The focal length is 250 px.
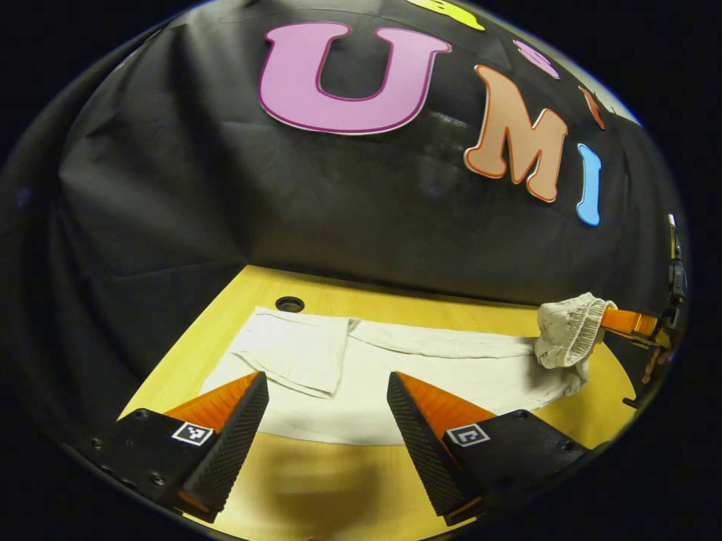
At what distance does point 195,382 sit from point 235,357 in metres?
0.073

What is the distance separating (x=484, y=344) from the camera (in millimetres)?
394

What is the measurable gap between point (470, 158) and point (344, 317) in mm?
391

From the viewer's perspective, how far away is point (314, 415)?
0.228 m

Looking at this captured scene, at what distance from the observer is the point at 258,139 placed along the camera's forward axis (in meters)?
0.325

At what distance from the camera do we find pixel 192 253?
0.428 meters

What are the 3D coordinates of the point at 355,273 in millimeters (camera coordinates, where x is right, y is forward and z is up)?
(-12, 518, -6)

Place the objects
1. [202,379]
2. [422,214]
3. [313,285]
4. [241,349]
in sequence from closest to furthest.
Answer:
[202,379], [241,349], [422,214], [313,285]

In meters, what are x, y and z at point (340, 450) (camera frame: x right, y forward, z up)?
(-0.015, 0.191, -0.220)

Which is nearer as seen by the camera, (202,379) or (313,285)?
(202,379)

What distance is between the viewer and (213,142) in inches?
12.35

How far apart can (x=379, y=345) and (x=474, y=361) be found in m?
0.175

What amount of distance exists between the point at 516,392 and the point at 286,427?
360 mm

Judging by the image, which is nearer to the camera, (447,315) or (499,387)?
(499,387)

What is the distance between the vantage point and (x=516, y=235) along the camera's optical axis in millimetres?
450

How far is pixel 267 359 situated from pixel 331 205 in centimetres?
30.8

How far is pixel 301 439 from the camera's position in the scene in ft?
0.637

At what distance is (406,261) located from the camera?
1.622 feet

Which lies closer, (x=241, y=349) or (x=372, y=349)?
(x=241, y=349)

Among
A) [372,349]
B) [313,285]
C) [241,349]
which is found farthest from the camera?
[313,285]

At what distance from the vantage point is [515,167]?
0.355 metres

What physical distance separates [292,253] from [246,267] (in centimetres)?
14.1

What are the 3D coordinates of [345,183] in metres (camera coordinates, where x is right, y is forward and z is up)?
(-0.023, 0.388, 0.169)
